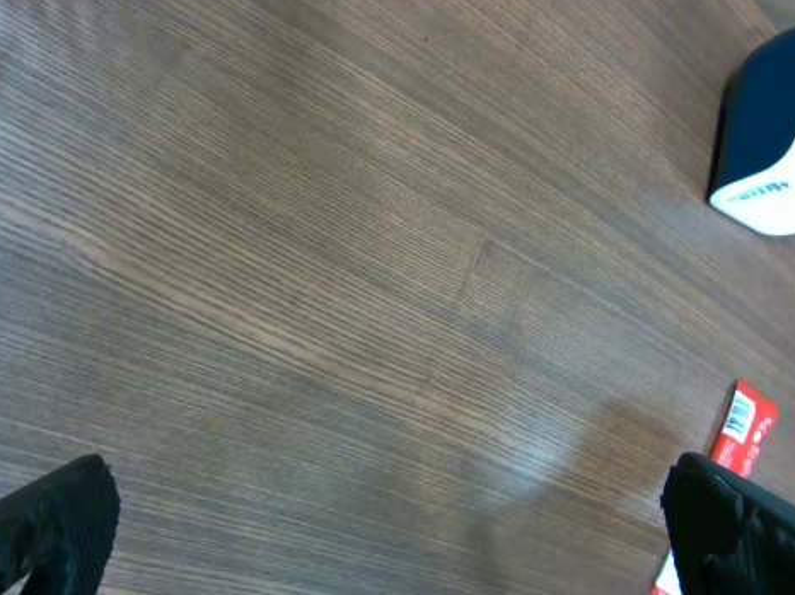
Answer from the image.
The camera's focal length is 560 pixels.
What direction, left or right, puts the gripper in line with the barcode? Answer in JSON.

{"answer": "right"}

How far must the end effector move forward until its tips are level with the barcode (centimeters)? Answer in JSON.

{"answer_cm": 23.6}

